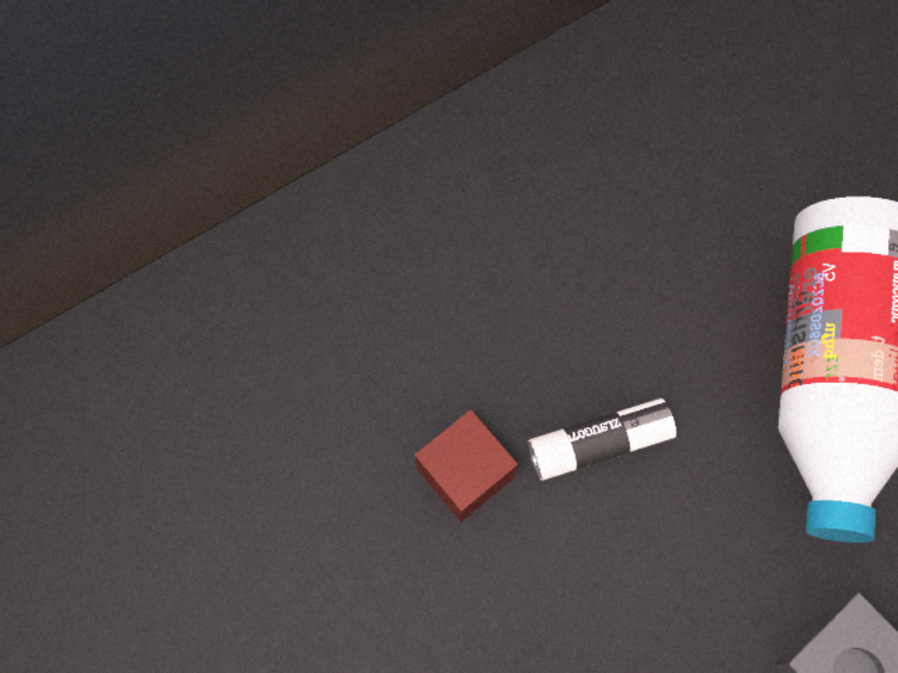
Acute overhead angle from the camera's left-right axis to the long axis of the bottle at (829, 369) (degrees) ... 80
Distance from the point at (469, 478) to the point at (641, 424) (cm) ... 9.0
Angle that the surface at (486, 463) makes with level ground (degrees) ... 0
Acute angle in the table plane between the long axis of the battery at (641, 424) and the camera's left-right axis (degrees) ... 18
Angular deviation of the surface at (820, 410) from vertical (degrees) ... 49
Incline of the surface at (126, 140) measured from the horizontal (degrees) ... 90
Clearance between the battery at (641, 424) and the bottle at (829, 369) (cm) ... 4.9
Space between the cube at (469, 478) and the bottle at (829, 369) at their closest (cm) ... 12.8
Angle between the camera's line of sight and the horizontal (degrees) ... 72
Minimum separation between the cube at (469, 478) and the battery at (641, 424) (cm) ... 1.0
